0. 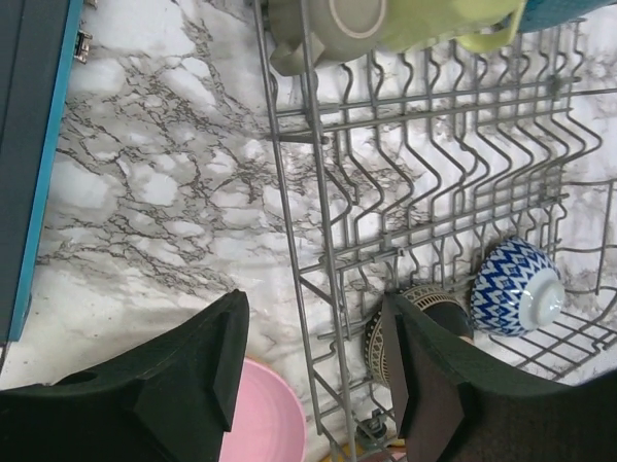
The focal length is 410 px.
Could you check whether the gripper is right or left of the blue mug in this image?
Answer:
left
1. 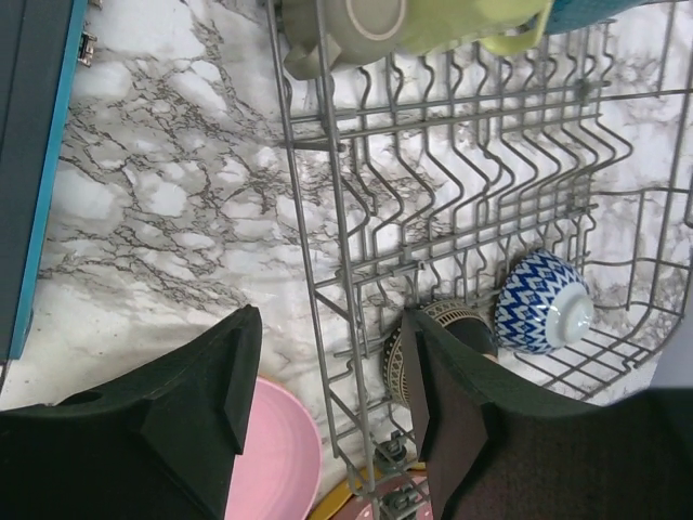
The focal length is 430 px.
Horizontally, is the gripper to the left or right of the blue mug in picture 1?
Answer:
left
